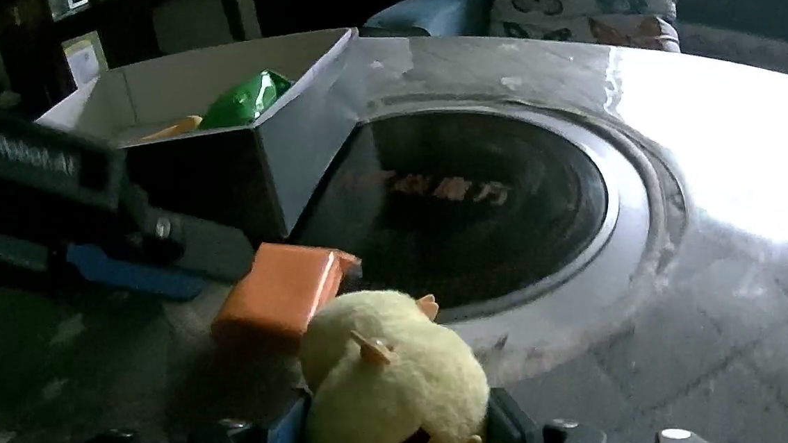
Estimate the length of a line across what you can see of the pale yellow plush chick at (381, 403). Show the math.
Actual span ~ 4.1 cm
Opposite edges: (313, 400), (485, 409)
Span in pixels = sqrt((485 - 313)**2 + (409 - 400)**2) = 172 px
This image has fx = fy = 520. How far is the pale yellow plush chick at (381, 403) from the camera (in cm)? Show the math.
Depth = focal length * actual span / span in pixels = 520 * 4.1 / 172 = 12.4 cm
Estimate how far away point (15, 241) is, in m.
0.16
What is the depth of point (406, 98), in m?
0.43
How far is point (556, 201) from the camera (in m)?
0.29
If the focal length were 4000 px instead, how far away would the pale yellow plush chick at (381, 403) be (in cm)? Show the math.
Depth = focal length * actual span / span in pixels = 4000 * 4.1 / 172 = 95.3 cm
